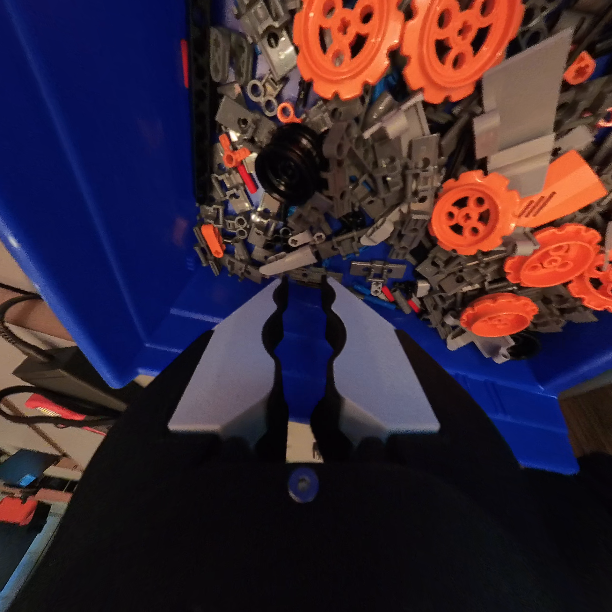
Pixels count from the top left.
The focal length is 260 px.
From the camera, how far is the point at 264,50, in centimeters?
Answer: 10.4 centimeters
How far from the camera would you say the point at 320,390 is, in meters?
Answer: 0.151 meters
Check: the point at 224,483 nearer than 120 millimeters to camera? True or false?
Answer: True
